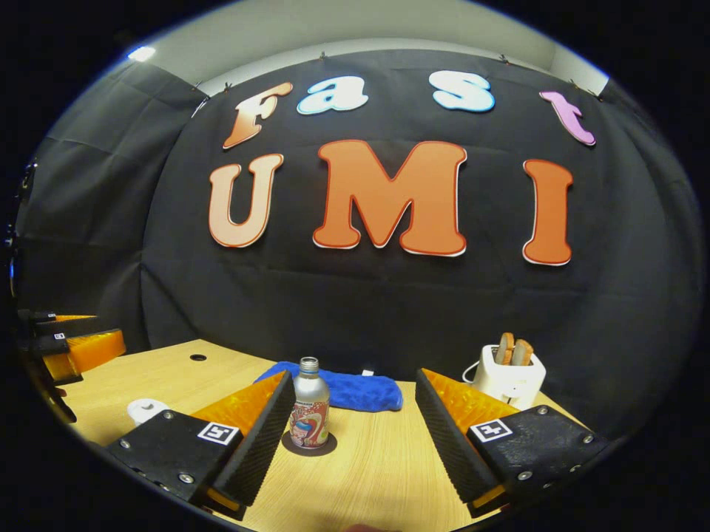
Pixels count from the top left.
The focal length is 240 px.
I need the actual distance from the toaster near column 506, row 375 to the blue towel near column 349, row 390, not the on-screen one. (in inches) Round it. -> About 12 inches.
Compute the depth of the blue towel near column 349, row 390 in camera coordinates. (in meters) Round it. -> The camera is 0.44 meters from the blue towel near column 349, row 390.
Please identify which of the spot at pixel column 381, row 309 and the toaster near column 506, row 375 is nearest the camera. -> Going with the toaster near column 506, row 375.
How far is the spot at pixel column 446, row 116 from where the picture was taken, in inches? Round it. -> Estimated at 22 inches.
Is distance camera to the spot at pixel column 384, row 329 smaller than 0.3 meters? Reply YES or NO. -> NO
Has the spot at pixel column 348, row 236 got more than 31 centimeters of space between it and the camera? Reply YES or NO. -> YES
